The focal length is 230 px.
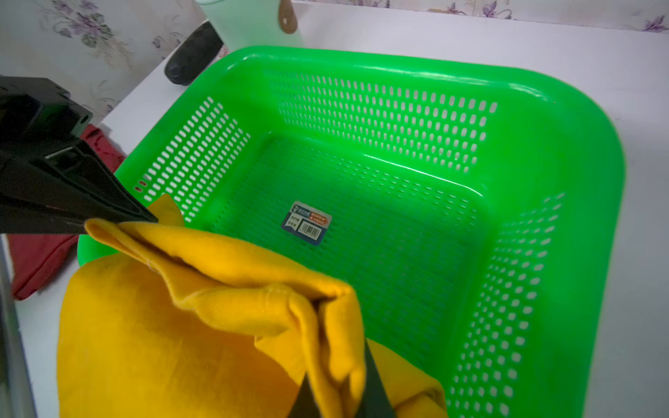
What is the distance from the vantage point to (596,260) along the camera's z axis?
0.363 feet

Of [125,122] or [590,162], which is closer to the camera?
[590,162]

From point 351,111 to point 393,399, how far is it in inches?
8.81

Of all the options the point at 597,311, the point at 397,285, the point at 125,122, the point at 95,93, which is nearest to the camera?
the point at 597,311

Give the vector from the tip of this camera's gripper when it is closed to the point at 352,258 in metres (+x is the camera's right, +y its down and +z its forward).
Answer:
(0.016, -0.004, 0.139)

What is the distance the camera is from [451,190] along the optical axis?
0.237 meters

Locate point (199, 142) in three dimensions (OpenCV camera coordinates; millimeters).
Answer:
(-157, -70, 269)

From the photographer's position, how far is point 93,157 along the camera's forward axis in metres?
0.171

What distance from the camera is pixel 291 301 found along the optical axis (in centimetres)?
8.8

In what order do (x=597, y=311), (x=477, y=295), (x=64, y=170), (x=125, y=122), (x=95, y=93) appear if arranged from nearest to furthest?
(x=597, y=311), (x=64, y=170), (x=477, y=295), (x=125, y=122), (x=95, y=93)

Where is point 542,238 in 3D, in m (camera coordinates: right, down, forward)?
(0.130, 0.018, 0.148)

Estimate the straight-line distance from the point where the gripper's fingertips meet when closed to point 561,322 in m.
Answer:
0.108

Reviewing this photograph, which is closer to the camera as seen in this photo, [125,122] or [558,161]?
[558,161]

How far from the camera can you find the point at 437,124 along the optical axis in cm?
20.6

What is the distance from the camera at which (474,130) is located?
19.5 cm

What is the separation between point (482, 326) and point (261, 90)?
12.09 inches

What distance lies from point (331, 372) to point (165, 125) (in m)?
0.278

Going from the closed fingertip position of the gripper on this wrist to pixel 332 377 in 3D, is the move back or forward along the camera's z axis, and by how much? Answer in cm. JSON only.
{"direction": "back", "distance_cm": 2.5}

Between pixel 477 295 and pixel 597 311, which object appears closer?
pixel 597 311

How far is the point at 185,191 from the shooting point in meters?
0.268

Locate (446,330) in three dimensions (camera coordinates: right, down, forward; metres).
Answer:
(0.090, 0.094, 0.192)

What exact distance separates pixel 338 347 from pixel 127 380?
0.351 ft

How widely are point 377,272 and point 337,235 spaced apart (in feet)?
0.176

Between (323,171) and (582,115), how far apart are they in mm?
219

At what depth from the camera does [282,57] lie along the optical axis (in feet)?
0.781

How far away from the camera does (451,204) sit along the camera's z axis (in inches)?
9.11

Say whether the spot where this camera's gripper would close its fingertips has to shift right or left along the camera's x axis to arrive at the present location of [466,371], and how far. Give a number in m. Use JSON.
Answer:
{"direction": "right", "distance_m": 0.089}
